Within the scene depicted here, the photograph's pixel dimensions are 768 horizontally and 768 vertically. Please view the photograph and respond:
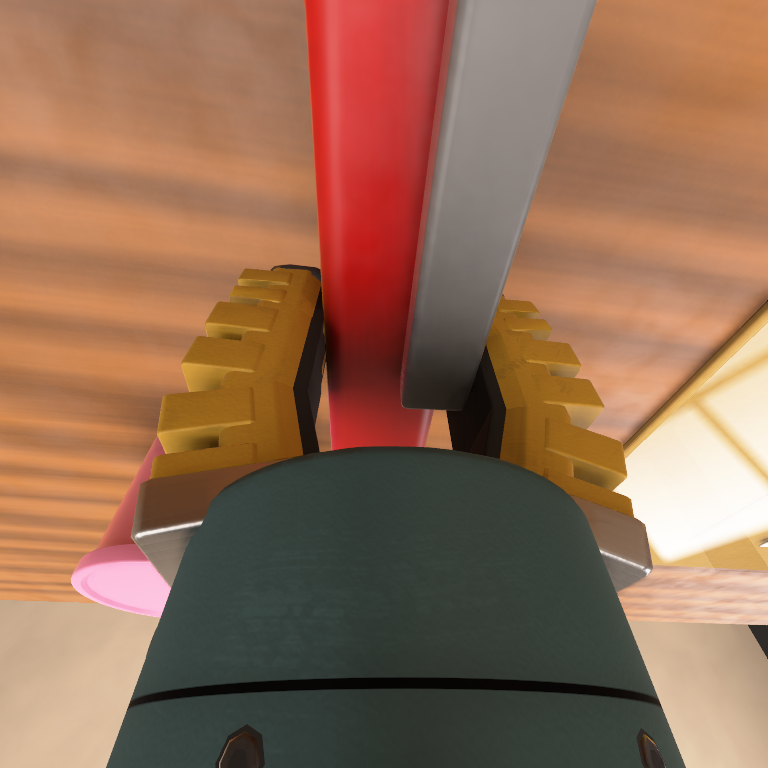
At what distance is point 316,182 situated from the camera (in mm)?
77

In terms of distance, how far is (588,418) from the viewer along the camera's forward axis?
0.086m

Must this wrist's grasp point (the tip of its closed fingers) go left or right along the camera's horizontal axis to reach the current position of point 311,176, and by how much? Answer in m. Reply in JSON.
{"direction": "left", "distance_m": 0.030}

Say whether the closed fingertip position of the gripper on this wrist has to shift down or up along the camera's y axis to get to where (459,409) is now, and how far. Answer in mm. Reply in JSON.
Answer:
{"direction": "down", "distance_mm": 20}

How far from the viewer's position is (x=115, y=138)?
142 millimetres

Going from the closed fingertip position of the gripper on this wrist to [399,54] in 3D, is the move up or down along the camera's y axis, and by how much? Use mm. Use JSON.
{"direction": "up", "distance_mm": 39}

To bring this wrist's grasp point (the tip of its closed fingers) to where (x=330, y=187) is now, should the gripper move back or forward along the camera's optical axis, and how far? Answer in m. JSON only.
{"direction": "back", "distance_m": 0.043}

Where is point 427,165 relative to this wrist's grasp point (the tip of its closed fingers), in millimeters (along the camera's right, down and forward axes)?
(7, -28, -46)

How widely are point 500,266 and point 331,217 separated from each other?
3.6cm

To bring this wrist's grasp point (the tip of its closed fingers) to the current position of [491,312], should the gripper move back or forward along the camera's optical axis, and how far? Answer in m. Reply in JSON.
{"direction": "back", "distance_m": 0.037}

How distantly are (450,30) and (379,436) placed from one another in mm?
104

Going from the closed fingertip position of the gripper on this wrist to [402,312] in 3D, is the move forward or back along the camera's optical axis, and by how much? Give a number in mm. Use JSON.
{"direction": "back", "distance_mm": 23}

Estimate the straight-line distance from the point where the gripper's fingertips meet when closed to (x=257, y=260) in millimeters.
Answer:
96

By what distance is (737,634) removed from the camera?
2310 mm

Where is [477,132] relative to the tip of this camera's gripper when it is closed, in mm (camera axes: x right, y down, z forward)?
(13, -25, -60)

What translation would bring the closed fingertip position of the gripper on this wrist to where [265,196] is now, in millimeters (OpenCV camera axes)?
(-50, -65, 39)

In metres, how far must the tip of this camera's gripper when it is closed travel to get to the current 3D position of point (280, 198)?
0.088

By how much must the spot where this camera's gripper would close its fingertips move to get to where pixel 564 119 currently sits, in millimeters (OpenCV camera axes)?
(65, -84, 21)

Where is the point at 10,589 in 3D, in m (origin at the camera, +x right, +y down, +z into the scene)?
(-0.503, 0.277, 0.508)
